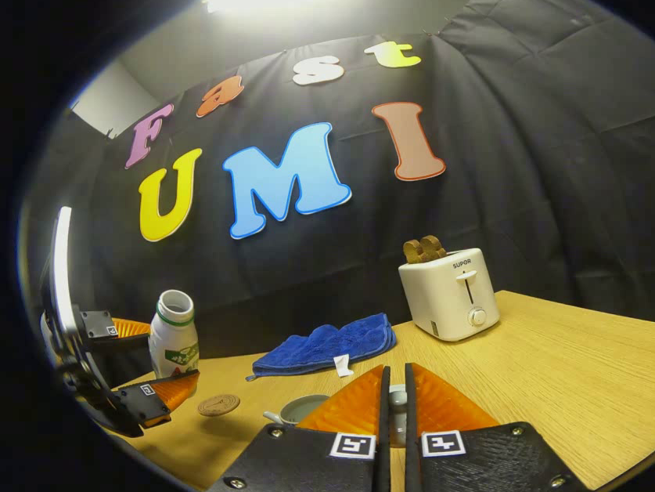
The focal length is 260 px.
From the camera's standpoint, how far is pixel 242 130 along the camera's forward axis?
791 mm

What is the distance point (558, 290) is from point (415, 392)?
661mm

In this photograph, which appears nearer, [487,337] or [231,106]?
[487,337]

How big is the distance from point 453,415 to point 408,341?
1.437ft

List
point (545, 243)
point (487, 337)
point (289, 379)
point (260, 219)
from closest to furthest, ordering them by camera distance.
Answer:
point (487, 337), point (289, 379), point (545, 243), point (260, 219)

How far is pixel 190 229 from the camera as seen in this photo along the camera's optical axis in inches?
29.24

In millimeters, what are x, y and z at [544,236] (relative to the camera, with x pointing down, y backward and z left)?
(-41, -478, -568)

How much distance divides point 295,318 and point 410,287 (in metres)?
0.340

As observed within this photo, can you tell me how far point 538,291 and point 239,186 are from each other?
37.95 inches

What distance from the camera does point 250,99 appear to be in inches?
32.48

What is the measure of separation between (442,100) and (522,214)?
591mm

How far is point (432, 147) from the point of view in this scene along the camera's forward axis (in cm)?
71.2

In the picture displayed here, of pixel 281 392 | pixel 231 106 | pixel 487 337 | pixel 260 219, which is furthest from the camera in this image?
pixel 231 106

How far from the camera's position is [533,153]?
1.573ft

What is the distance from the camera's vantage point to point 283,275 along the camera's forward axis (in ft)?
2.251

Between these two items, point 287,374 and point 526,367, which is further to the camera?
point 287,374

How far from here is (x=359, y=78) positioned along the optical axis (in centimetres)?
79.7

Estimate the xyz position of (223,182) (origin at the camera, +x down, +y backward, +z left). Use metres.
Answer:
(-0.233, -0.755, 0.356)

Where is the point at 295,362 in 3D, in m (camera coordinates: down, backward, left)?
(0.249, -0.433, 0.074)

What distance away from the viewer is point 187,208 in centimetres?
74.7

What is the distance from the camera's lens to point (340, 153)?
72.3 centimetres

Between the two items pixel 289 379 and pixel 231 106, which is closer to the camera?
pixel 289 379

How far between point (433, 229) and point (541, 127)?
497 mm
